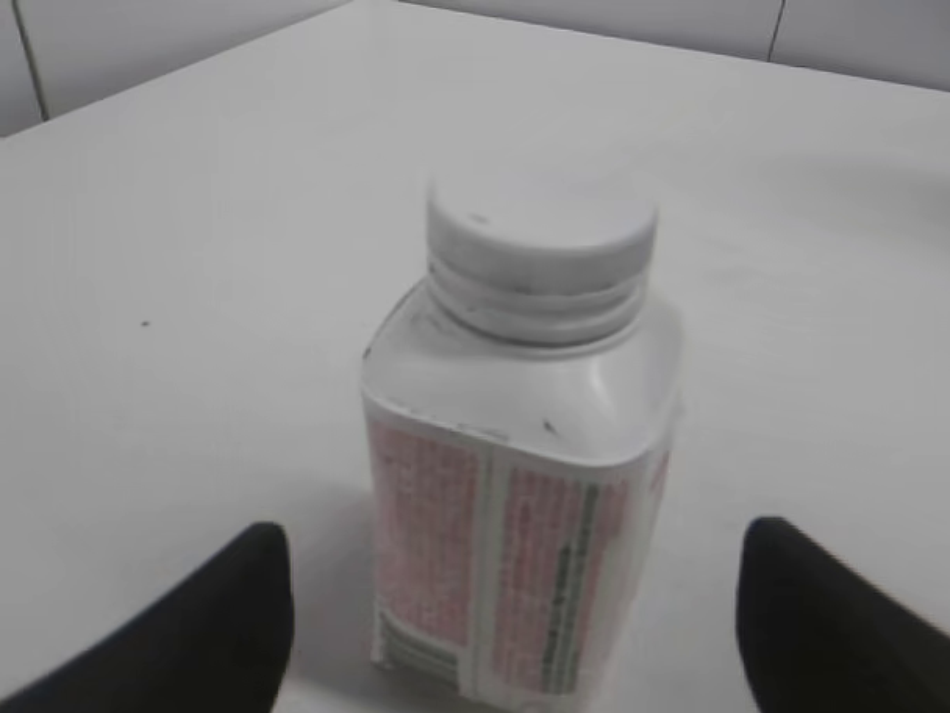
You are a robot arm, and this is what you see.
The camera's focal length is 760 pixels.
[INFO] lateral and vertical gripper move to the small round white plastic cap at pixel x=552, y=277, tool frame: right 6 mm and up 40 mm
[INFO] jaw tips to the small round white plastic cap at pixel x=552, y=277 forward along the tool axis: 23 mm
